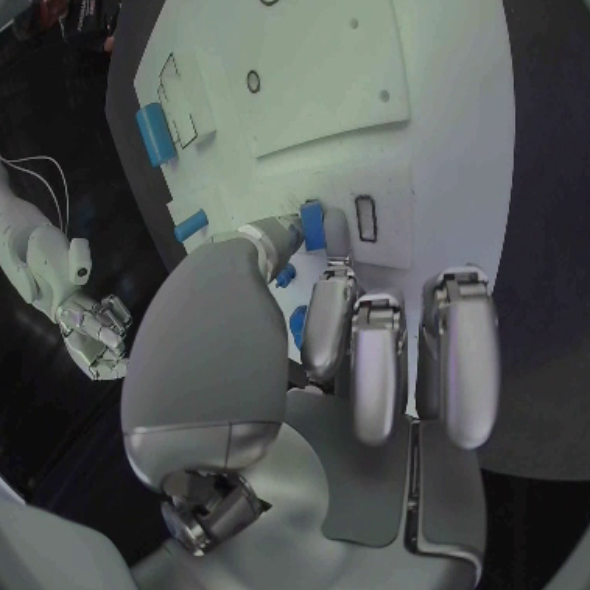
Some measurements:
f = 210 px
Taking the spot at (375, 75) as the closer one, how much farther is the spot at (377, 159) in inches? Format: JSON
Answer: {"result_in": 1.1}
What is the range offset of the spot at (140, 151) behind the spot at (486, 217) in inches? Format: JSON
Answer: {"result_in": 8.5}
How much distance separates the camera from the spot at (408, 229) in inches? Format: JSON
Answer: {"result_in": 4.3}
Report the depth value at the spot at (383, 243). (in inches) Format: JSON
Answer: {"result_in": 4.8}
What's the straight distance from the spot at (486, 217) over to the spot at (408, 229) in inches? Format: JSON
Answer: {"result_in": 1.8}
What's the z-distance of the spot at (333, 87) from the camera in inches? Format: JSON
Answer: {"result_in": 3.4}
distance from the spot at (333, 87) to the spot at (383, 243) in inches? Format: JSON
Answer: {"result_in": 3.1}
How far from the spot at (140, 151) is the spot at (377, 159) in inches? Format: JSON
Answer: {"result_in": 16.3}
